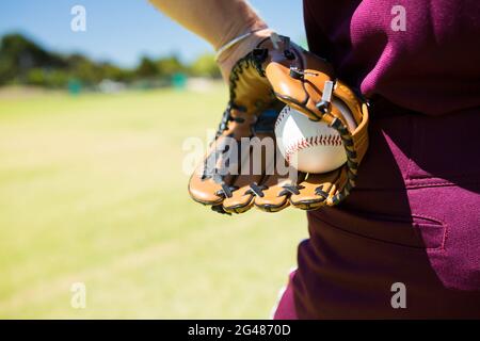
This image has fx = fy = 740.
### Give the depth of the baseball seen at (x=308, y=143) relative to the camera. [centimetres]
68.5 centimetres

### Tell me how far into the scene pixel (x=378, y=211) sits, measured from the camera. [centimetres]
68.2 centimetres

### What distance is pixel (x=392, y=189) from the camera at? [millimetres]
671 millimetres

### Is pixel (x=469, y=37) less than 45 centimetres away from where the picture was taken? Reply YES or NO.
NO

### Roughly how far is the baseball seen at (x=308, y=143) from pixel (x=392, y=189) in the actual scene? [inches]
3.4 inches

